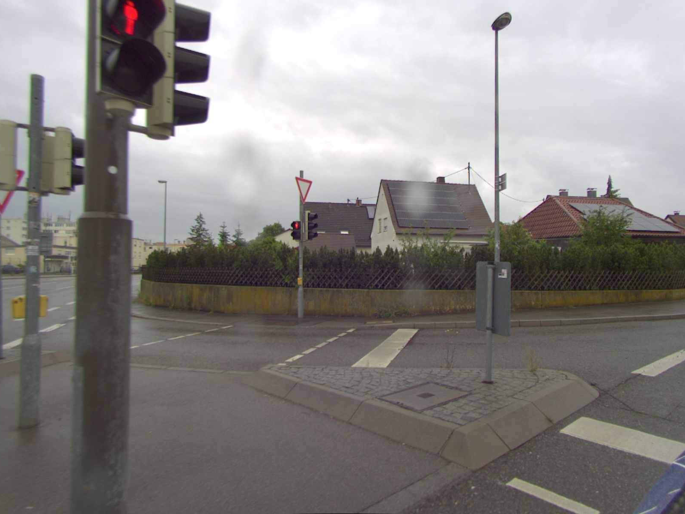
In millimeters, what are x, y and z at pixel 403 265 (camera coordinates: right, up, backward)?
(1835, -239, -12653)

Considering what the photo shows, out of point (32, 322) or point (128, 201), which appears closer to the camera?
point (128, 201)

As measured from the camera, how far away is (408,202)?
36619mm

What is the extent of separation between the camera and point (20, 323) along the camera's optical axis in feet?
40.6

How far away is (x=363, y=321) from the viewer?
11380 mm

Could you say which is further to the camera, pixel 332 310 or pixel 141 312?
pixel 141 312

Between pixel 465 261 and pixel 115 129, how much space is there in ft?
37.8

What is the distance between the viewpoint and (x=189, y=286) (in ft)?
51.4

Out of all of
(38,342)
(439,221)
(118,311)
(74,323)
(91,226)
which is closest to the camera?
(91,226)

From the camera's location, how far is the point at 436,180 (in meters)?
39.2

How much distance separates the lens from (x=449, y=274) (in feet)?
40.9

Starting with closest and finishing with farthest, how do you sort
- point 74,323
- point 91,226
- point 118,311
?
point 91,226
point 74,323
point 118,311

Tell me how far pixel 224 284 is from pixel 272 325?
3.90 meters

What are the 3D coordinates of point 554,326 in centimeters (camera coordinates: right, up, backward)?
(483, -152, -965)

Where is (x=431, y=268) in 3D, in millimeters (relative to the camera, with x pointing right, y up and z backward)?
(2644, -323, -12534)

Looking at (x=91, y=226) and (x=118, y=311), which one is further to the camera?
(x=118, y=311)

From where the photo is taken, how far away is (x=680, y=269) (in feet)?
47.6

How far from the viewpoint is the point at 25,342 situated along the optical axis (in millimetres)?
8980

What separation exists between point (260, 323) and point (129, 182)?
9.62 meters

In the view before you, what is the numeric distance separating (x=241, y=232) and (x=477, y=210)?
78.1 ft

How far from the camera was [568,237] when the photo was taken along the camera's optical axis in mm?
22153

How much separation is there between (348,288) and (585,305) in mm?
6940

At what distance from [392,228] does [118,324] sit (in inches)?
1025
